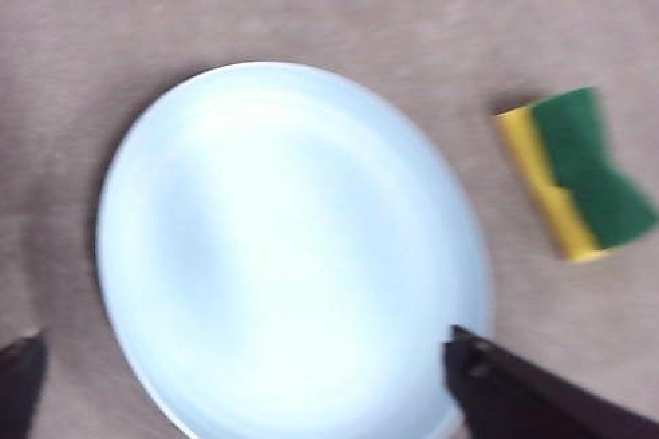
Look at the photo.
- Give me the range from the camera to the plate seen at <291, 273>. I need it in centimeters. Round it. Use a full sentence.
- Looking through the camera, the plate seen at <291, 273> is about 30 cm away.
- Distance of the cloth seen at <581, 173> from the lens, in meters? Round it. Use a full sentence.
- The z-distance from the camera to the cloth seen at <581, 173> is 0.37 m.
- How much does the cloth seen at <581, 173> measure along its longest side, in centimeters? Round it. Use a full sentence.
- The longest visible dimension of the cloth seen at <581, 173> is 10 cm.
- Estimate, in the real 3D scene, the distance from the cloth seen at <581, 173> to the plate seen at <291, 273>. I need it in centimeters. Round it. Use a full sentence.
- The straight-line distance between the cloth seen at <581, 173> and the plate seen at <291, 273> is 20 cm.
